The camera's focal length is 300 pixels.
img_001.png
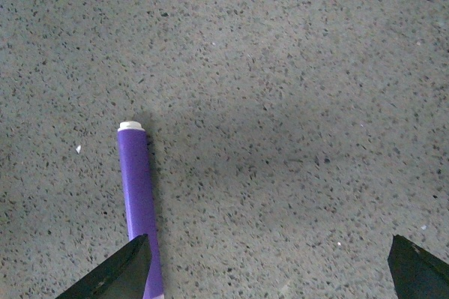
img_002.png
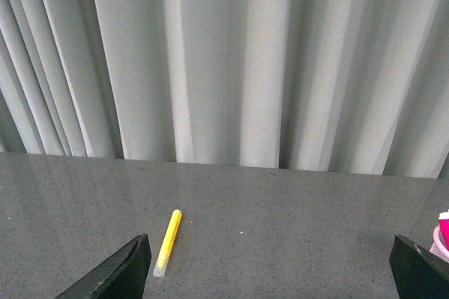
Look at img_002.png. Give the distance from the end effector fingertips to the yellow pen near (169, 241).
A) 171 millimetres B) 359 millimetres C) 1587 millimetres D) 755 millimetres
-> B
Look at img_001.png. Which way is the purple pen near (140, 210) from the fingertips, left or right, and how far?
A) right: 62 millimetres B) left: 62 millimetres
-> B
